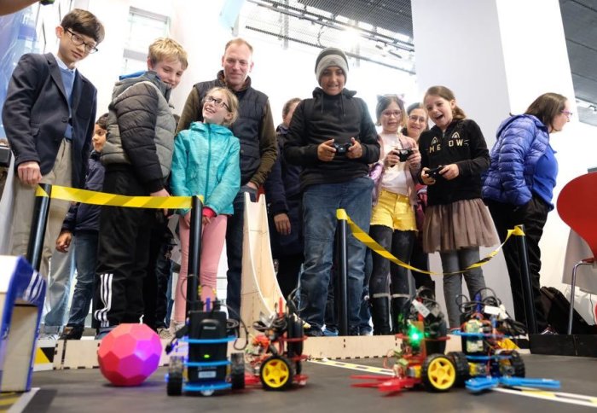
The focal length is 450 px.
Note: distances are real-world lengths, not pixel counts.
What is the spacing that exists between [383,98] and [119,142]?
1.55m

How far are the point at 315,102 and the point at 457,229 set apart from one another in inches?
40.1

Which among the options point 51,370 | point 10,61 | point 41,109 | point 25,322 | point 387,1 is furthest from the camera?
point 387,1

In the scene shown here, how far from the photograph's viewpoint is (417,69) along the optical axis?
4.44 m

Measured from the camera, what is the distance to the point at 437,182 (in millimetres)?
2574

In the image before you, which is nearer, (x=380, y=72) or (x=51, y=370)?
(x=51, y=370)

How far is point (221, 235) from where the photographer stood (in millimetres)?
2109

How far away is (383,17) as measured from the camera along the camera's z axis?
6.53m

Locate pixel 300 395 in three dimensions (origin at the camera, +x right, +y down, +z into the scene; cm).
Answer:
(0, 42, 102)

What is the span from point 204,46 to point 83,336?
10.4 feet

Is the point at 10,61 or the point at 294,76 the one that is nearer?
the point at 10,61

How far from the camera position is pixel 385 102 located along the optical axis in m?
2.74

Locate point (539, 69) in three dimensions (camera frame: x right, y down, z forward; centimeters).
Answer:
(203, -115, 382)

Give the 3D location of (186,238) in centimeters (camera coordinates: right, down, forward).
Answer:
(-51, 15, 207)

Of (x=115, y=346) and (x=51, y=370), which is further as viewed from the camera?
(x=51, y=370)

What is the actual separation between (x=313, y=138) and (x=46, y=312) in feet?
8.60

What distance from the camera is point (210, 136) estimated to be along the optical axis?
217 centimetres

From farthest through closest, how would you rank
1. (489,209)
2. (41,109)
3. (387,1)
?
1. (387,1)
2. (489,209)
3. (41,109)

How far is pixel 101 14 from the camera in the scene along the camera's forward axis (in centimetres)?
551

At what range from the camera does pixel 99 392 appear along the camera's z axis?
1.07 metres

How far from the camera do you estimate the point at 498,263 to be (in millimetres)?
3402

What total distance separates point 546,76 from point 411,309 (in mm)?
3528

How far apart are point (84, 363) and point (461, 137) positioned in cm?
217
